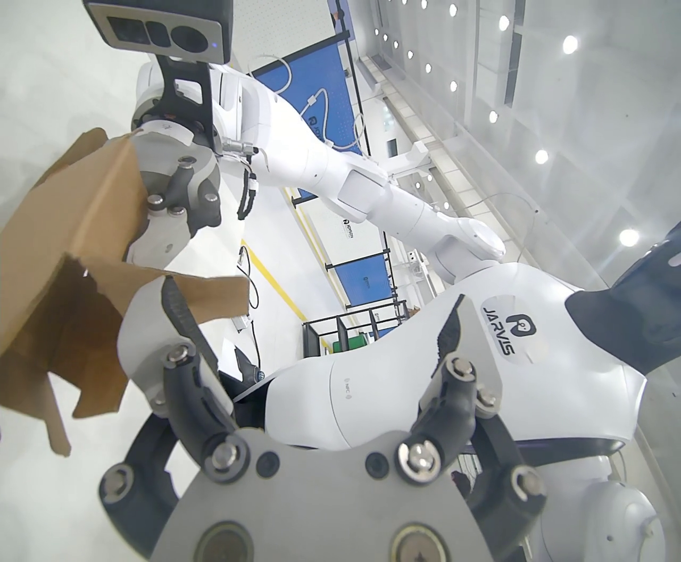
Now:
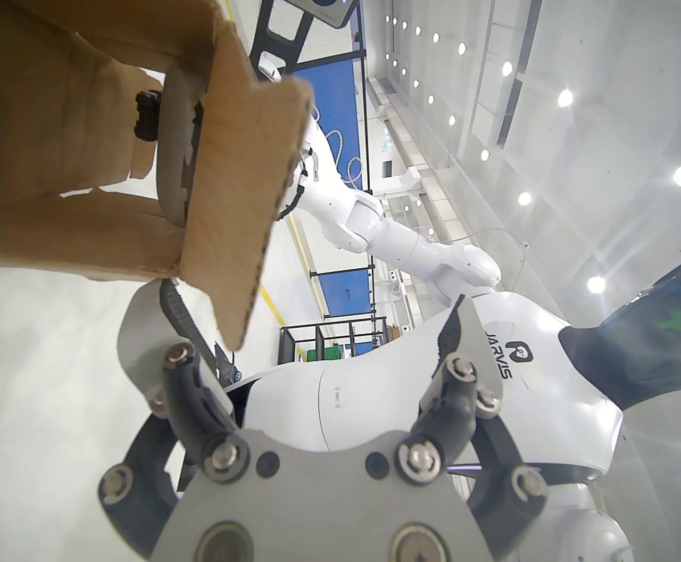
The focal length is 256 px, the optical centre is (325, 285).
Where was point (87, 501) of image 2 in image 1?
hidden
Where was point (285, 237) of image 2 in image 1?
[295, 233]
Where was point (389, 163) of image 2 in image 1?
[394, 141]
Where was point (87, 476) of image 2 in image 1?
hidden
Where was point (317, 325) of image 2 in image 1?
[338, 317]
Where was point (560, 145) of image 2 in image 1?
[571, 94]
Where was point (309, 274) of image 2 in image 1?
[325, 267]
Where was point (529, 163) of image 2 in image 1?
[541, 118]
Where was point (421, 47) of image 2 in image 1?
[410, 15]
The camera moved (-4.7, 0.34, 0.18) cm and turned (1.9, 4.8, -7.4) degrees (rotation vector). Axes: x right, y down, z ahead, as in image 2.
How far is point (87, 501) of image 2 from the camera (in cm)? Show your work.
In image 1: hidden, so can't triangulate
Depth ~ 19.6 cm
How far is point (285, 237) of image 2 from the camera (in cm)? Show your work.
In image 1: (295, 233)
Lens distortion: small
Without the rotation = (295, 233) rotated by (-1.9, -4.8, 7.4) degrees = (280, 236)
Shift in x = 280 - 285 = -5 px, too small to triangulate
Depth ~ 318.9 cm
